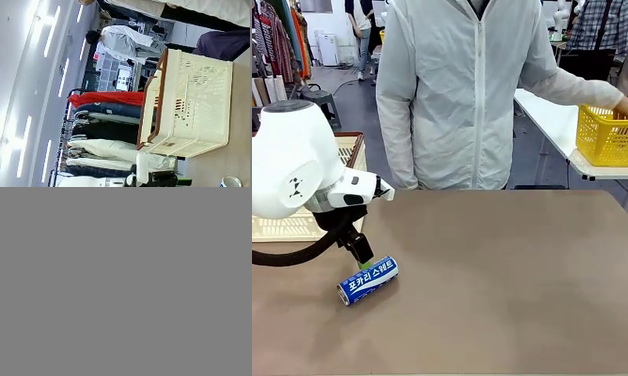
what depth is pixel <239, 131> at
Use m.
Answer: 0.82
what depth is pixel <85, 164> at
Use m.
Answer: 2.21
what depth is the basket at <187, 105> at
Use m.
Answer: 0.89
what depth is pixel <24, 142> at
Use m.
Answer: 5.48
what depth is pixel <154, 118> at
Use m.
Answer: 1.02
